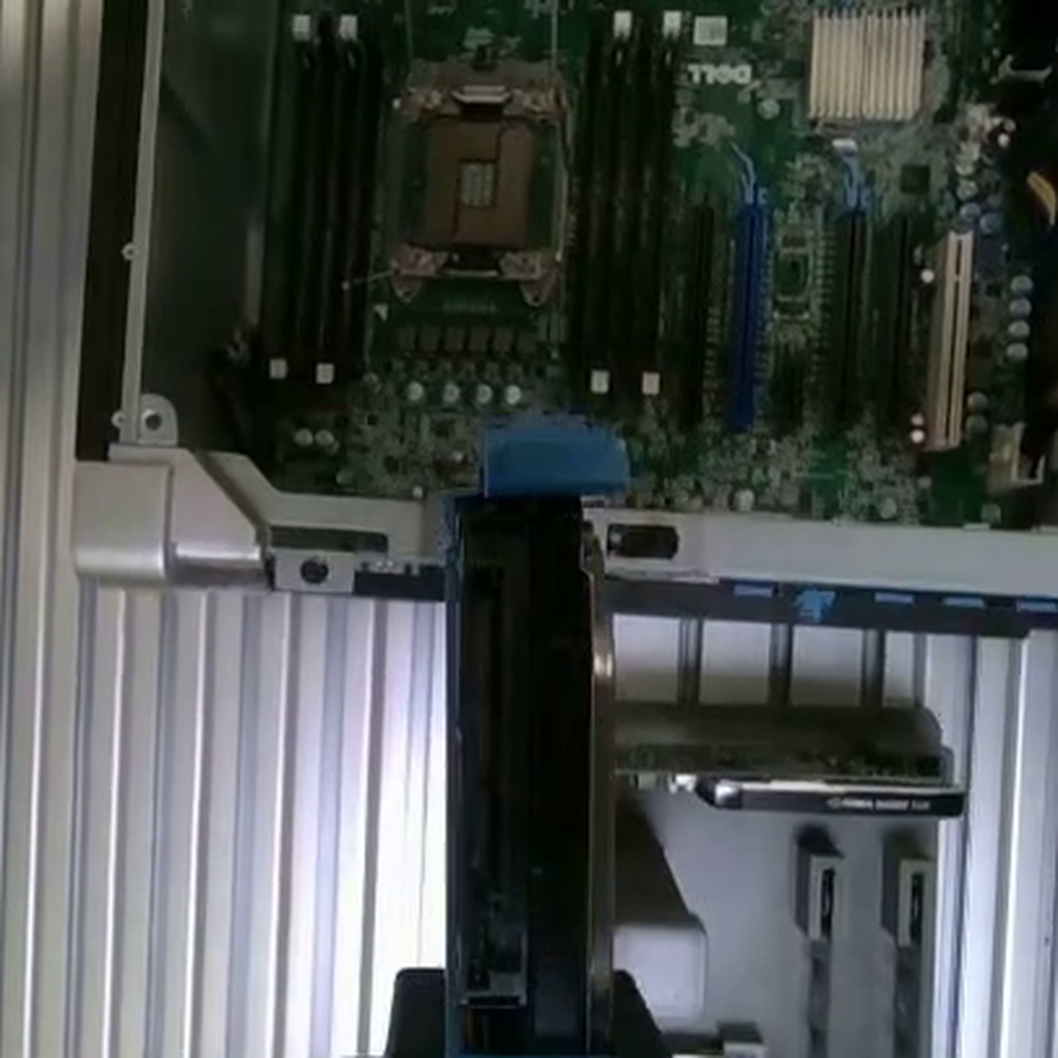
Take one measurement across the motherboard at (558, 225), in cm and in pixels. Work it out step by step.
True size ≈ 31.6 cm
Endpoints: (269, 211), (1019, 248)
Size in pixels = √((1019 - 269)² + (248 - 211)²) = 751 px
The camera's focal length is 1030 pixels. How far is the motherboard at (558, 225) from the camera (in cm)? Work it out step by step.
Distance = focal length × true size / size in pixels = 1030 × 31.6 / 751 = 43.3 cm
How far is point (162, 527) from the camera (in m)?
0.302
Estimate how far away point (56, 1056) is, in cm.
48.6
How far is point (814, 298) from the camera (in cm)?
43.0
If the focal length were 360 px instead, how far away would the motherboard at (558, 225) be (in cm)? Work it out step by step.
Distance = focal length × true size / size in pixels = 360 × 31.6 / 751 = 15.1 cm
